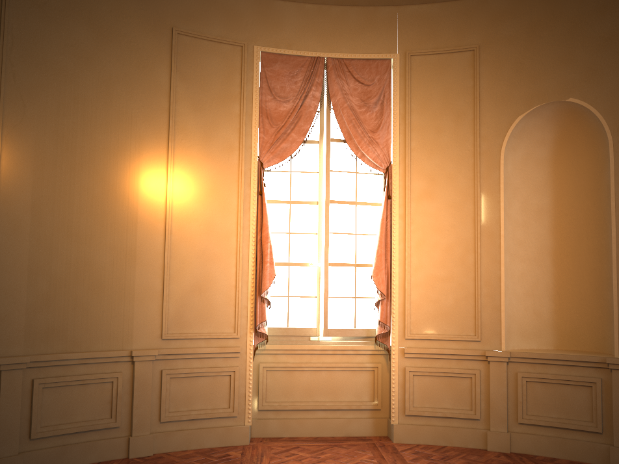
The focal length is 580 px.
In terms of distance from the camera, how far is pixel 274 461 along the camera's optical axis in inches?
184

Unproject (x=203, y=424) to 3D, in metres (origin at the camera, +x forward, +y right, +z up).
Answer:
(5.15, -0.95, -1.73)

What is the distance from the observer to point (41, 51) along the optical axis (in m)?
4.68

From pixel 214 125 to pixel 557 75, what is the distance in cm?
316

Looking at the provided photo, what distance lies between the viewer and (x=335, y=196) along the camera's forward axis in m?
5.73

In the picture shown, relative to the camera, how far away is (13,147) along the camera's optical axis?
447cm

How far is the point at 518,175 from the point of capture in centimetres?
549

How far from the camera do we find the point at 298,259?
18.8 feet

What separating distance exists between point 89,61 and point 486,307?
406 centimetres

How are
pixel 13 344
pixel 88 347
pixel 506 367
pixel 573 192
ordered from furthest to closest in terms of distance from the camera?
pixel 573 192 > pixel 506 367 > pixel 88 347 > pixel 13 344

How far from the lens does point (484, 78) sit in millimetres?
5481

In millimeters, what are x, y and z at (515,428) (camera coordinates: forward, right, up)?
(5004, 1841, -1754)

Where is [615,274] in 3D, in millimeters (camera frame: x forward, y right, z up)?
(4684, 2549, -353)

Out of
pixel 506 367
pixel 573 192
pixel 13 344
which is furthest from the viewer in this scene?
pixel 573 192

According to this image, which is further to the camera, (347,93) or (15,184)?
(347,93)

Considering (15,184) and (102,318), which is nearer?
(15,184)

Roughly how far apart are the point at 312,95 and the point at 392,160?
3.31 feet

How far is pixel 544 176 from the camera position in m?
5.52

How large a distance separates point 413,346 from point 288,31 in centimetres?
330

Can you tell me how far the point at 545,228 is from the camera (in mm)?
5468

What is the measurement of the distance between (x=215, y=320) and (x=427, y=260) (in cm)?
206

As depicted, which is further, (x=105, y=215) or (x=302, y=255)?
(x=302, y=255)

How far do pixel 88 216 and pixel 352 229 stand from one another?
2424 mm
